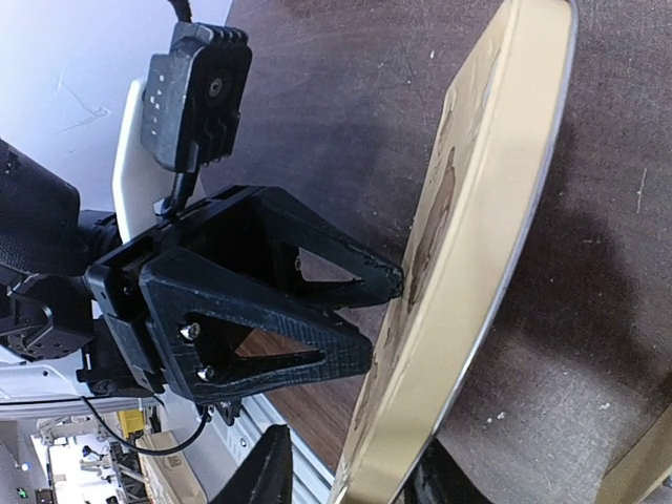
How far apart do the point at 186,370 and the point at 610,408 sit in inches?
6.74

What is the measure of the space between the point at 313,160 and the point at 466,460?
8.55 inches

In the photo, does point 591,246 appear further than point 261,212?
No

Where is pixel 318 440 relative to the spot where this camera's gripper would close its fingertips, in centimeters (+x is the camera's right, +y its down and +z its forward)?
(-1.9, 9.1, 15.3)

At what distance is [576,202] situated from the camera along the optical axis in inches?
4.89

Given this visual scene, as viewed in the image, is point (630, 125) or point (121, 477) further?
point (121, 477)

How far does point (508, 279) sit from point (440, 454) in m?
0.04

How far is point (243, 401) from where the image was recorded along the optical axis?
332mm

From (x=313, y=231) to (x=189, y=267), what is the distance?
0.202 feet

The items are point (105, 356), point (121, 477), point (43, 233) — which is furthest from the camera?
point (121, 477)

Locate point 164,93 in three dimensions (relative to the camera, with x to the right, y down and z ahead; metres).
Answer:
(-0.060, -0.053, 0.103)

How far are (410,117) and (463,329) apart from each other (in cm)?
15.4

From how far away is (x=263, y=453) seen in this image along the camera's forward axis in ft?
0.24

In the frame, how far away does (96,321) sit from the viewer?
299 mm

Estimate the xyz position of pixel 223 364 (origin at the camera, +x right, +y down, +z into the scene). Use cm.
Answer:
(-4.7, 4.6, 13.1)

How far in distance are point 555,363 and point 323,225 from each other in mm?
120

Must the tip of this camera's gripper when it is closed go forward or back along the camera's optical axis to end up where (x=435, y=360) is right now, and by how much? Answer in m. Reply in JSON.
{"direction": "back", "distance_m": 0.025}

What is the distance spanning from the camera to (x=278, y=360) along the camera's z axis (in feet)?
0.41

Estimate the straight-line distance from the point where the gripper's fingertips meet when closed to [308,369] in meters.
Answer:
0.03

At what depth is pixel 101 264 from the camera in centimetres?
11.3

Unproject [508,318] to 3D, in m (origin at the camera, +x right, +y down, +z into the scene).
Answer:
(0.076, 0.031, 0.147)

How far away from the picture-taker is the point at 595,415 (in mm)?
112

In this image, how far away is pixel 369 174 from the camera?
21.2 cm

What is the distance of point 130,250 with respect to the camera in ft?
0.41

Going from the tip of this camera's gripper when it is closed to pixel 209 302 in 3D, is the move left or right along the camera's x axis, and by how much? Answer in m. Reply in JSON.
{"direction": "left", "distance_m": 0.043}

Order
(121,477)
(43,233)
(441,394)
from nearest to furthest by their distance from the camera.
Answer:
(441,394), (43,233), (121,477)

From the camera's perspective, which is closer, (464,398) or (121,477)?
(464,398)
